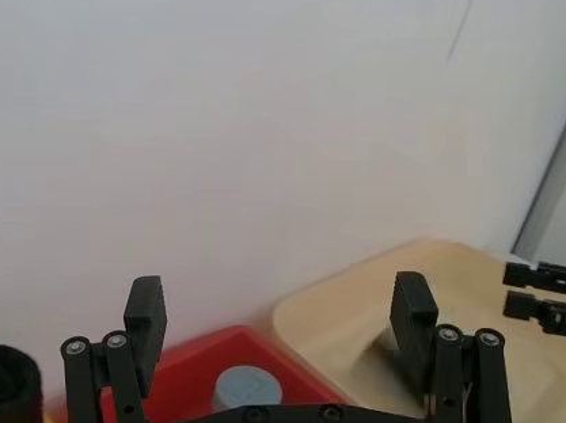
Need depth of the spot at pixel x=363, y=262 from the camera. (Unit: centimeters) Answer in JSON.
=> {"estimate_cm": 63.0}
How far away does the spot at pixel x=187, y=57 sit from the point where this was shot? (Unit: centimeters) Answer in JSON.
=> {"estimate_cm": 33.5}
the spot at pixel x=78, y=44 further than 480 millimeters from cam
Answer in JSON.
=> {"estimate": false}
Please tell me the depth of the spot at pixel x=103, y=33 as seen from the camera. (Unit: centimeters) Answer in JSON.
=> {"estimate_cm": 28.9}
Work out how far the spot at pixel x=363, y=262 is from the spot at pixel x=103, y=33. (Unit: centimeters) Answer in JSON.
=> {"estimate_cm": 42.0}
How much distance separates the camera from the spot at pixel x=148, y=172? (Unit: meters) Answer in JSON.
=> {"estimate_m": 0.351}
